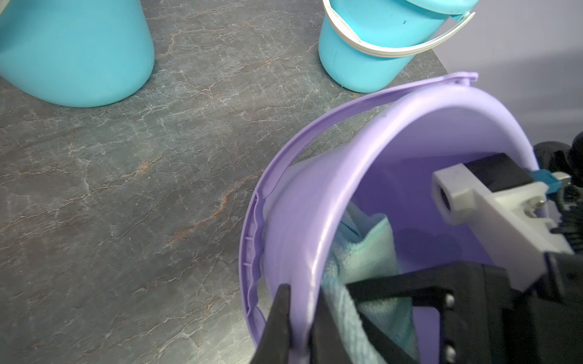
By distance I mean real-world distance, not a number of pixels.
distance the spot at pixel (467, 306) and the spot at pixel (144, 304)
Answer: approximately 289 mm
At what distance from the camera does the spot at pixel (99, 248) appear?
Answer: approximately 233 mm
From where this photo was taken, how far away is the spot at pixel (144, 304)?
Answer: approximately 226 mm
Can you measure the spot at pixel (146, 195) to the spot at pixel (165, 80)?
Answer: approximately 179 mm
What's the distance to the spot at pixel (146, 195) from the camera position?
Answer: approximately 263 mm
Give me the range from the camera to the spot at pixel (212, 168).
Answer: approximately 295 mm
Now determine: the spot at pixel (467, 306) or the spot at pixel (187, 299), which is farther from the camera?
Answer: the spot at pixel (187, 299)
